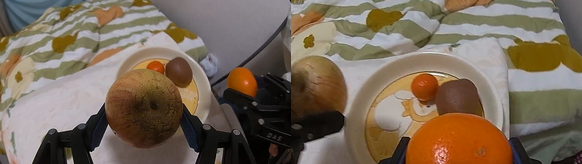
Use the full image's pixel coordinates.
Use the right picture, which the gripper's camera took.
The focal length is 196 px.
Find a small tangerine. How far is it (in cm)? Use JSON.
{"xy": [424, 86], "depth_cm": 24.9}
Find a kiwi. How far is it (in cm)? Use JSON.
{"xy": [458, 98], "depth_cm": 22.5}
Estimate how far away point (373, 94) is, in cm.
26.8
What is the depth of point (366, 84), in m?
0.258
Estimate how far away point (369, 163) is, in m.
0.206
